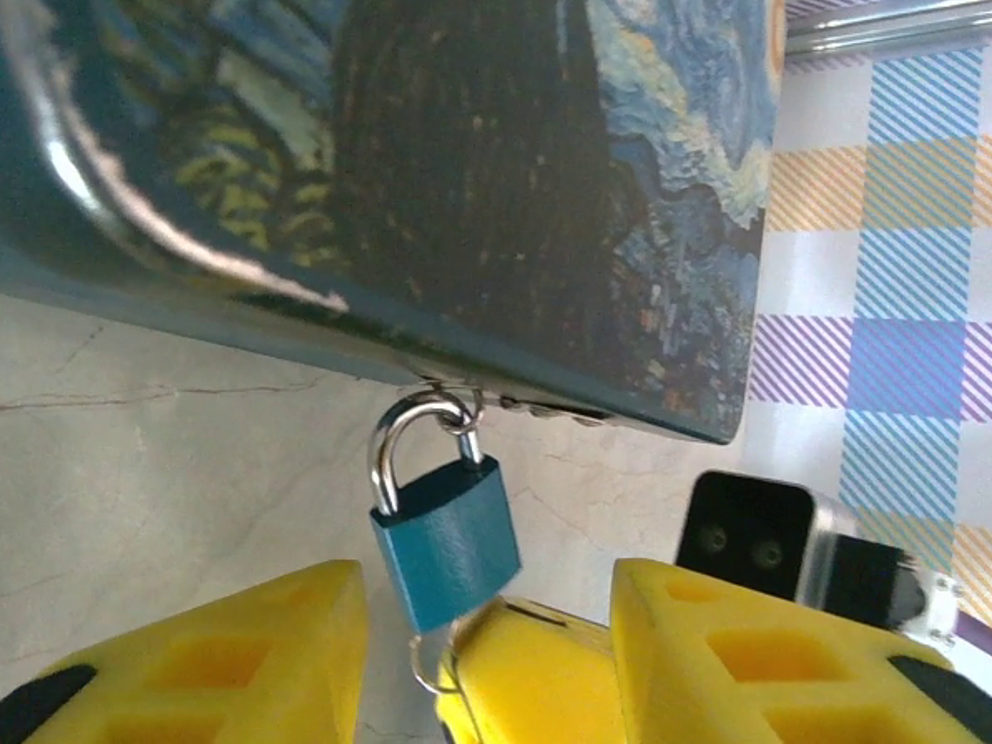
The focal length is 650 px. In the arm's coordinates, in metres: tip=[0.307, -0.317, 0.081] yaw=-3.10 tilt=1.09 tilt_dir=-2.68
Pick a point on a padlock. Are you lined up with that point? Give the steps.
Padlock: pixel (446, 538)
Going straight down, the gripper lands at: (209, 522)
Error right in the picture: about 0.012 m
Error up in the picture: about 0.001 m
Picture right, in the arm's axes = (cos(yaw), sin(yaw)) = (cos(-3.10), sin(-3.10)) = (-0.999, -0.042)
Picture up, in the arm's axes = (-sin(yaw), cos(yaw)) = (0.042, -0.999)
Move = error right * picture right + error up * picture up = 0.012 * (-0.999, -0.042) + 0.001 * (0.042, -0.999) = (-0.012, -0.002) m
New position = tip + move = (0.307, -0.317) + (-0.012, -0.002) = (0.295, -0.319) m
Length of the move = sqrt((-0.012)^2 + (-0.002)^2) = 0.012 m
Lined up (within 0.02 m)? 0.012 < 0.02, so yes
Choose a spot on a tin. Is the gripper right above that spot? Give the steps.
Tin: pixel (509, 165)
Going straight down, the gripper lands at: (209, 522)
Error right in the picture: about -0.023 m (measured in the arm's xy plane; from this camera angle, the point appears right of the landing spot)
Error up in the picture: about 0.054 m
Picture right, in the arm's axes = (cos(yaw), sin(yaw)) = (cos(-3.10), sin(-3.10)) = (-0.999, -0.042)
Picture up, in the arm's axes = (-sin(yaw), cos(yaw)) = (0.042, -0.999)
Move = error right * picture right + error up * picture up = -0.023 * (-0.999, -0.042) + 0.054 * (0.042, -0.999) = (0.025, -0.053) m
New position = tip + move = (0.307, -0.317) + (0.025, -0.053) = (0.332, -0.370) m
Length of the move = sqrt(0.025^2 + (-0.053)^2) = 0.059 m
Lined up (within 0.02 m)? 0.059 >= 0.02, so no
